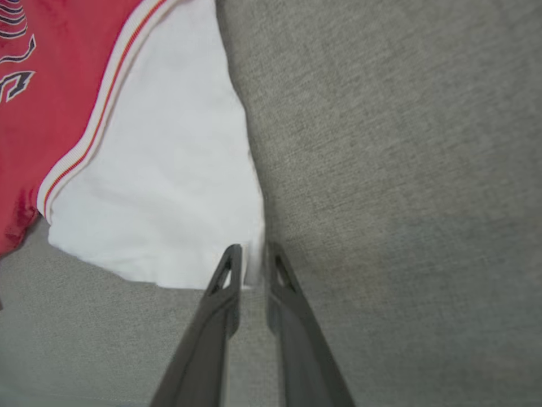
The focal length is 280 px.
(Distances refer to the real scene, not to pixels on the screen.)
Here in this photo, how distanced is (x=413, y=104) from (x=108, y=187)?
155 millimetres

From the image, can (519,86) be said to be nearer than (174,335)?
Yes

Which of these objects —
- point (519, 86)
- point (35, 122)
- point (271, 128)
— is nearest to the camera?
point (519, 86)

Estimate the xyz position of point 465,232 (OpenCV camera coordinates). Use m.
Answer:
(0.063, 0.010, 0.094)

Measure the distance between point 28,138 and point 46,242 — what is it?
2.99 inches

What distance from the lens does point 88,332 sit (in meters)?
0.174

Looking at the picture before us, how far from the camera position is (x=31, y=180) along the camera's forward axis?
0.590 feet

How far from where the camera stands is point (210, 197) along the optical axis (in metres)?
0.133

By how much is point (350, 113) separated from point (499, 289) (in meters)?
0.077

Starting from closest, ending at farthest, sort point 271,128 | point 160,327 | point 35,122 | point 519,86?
point 519,86 → point 271,128 → point 160,327 → point 35,122

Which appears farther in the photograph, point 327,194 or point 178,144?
point 178,144

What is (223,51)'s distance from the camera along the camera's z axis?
13.1cm

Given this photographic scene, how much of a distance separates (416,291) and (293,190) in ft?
0.190

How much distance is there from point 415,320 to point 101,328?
0.594 ft

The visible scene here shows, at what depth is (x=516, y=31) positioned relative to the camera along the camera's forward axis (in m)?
0.091

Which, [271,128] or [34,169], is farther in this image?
[34,169]

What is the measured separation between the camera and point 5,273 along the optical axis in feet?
0.743

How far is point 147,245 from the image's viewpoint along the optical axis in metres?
0.146

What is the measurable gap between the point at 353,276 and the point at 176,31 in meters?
0.136

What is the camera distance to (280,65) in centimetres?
12.3

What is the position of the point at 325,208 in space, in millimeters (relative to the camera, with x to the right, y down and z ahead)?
(21, 2, 112)

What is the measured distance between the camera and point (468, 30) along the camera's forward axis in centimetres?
9.7

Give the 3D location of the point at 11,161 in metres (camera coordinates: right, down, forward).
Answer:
(-0.194, -0.032, 0.191)
